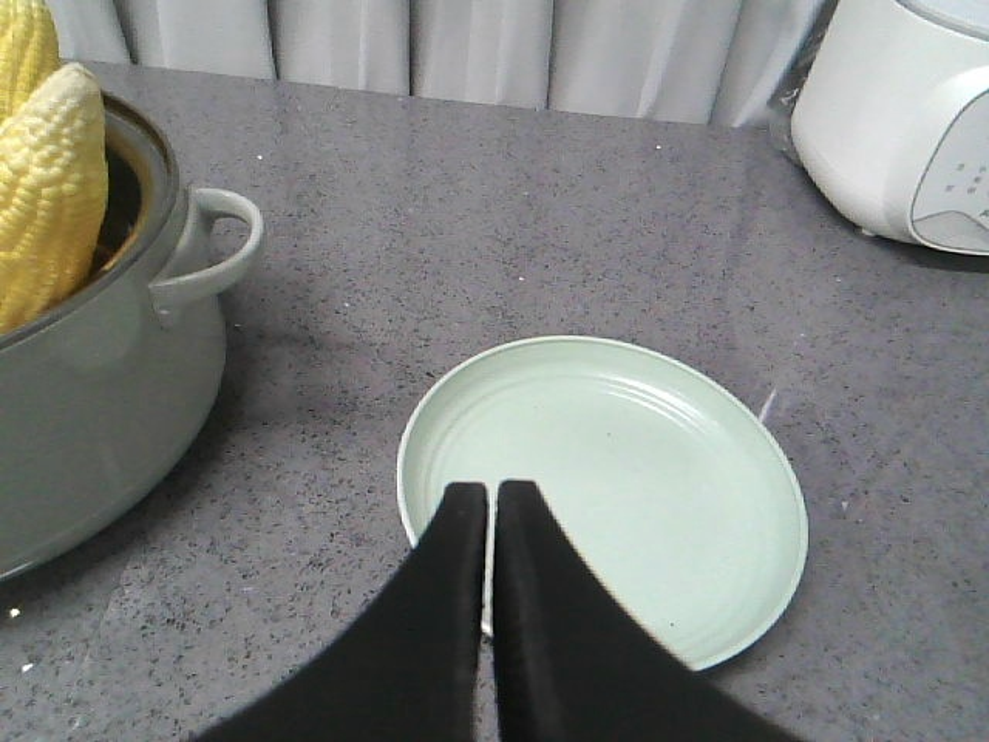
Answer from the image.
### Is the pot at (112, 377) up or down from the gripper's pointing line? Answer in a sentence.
Move the gripper down.

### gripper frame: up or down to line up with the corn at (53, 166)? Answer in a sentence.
Go up.

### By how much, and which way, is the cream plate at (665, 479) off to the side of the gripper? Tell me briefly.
Maybe 9.1 cm to the right.

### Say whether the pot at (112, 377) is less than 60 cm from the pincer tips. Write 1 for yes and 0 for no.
1

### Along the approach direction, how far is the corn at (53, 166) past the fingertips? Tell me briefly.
15.4 cm ahead.

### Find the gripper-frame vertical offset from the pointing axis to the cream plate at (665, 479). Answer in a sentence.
Go 13.7 cm down.

